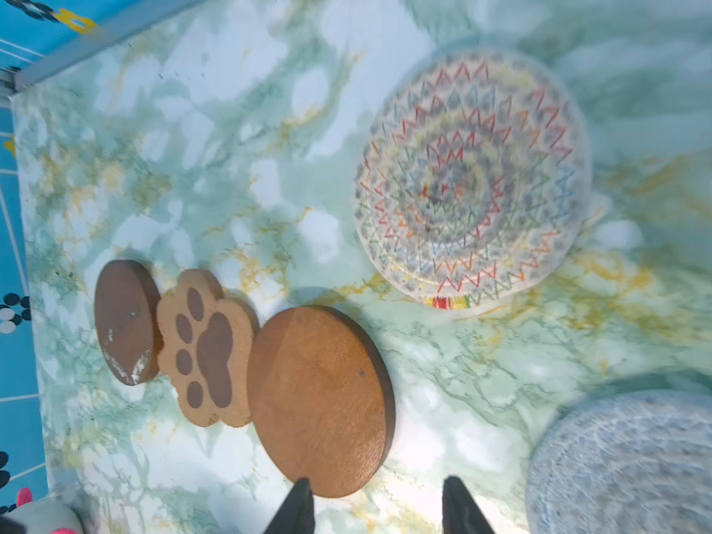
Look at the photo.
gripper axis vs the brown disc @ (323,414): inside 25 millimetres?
no
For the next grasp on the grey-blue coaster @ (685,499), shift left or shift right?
right
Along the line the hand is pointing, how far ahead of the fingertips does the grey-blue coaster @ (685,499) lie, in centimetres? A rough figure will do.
roughly 2 centimetres
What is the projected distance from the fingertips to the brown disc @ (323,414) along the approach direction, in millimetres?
roughly 89 millimetres
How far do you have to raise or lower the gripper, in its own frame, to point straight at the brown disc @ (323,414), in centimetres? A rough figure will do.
6 centimetres down
